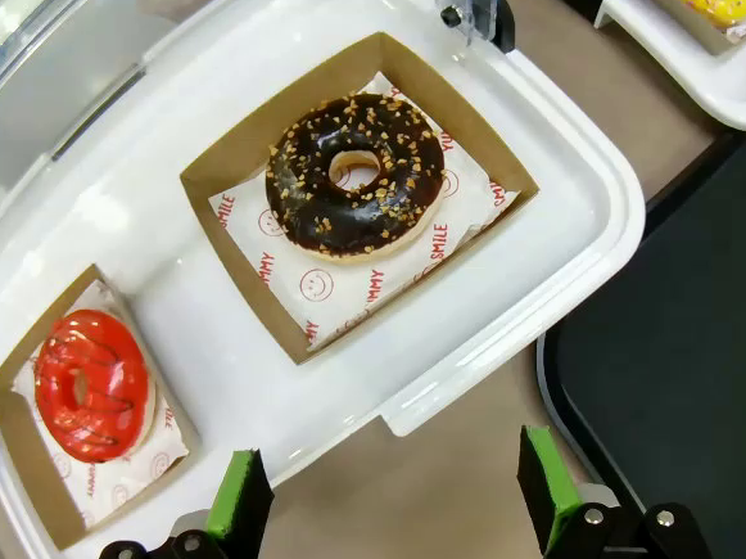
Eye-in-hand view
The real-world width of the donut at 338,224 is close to 89 millimetres.
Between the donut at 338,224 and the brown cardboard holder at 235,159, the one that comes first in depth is the donut.
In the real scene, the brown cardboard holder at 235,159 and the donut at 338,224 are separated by 84 millimetres, point to point.
